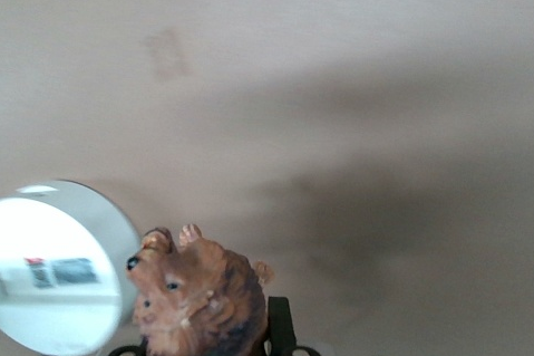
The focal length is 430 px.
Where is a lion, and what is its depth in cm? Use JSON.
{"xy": [198, 310], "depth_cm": 11.0}
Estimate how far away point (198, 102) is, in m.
0.259
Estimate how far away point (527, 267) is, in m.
0.240
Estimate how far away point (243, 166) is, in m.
0.264
